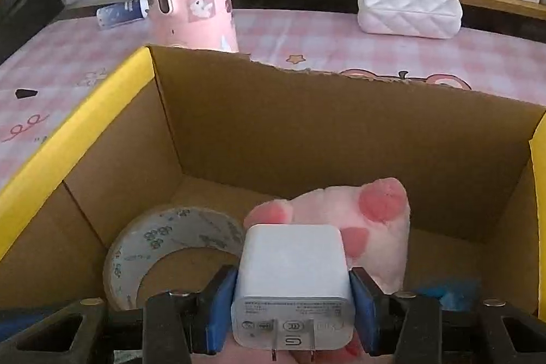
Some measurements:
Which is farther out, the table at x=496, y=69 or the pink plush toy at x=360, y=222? the table
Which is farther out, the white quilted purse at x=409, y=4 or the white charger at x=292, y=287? the white quilted purse
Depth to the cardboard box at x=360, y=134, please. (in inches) 8.8 in
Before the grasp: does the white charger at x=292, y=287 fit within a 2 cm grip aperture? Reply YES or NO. NO
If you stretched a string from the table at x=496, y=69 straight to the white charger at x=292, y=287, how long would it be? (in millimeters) 406 mm
